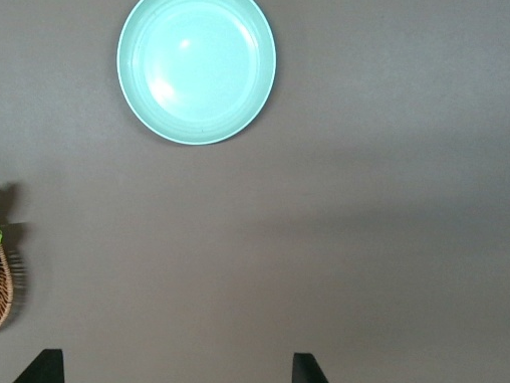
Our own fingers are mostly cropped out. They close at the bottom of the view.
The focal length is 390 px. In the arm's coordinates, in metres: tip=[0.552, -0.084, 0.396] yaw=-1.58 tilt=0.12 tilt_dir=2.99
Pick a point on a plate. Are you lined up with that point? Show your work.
Plate: pixel (196, 47)
Spot straight below the gripper: (200, 213)
Offset right in the image ≈ 0.000 m
Offset up in the image ≈ 0.219 m
Image right, in the arm's axes = (cos(yaw), sin(yaw)) = (cos(-1.58), sin(-1.58)) = (-0.009, -1.000)
Image up, in the arm's axes = (-sin(yaw), cos(yaw)) = (1.000, -0.009)
Move = offset right × image right + offset up × image up = 0.000 × (-0.009, -1.000) + 0.219 × (1.000, -0.009) = (0.219, -0.002) m
Goal = tip + move = (0.552, -0.084) + (0.219, -0.002) = (0.771, -0.086) m
Length of the move = √(0.219² + (-0.002)²) = 0.219 m
Lined up (within 0.02 m)? 0.219 ≥ 0.02, so no
